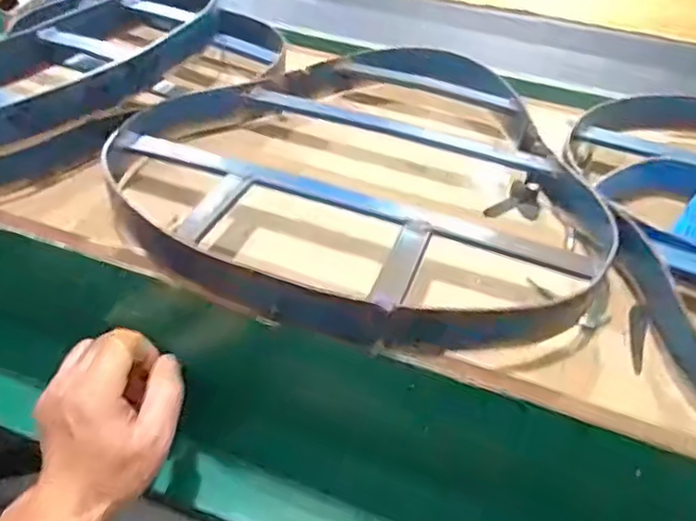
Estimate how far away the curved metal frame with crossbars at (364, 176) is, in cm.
50.3
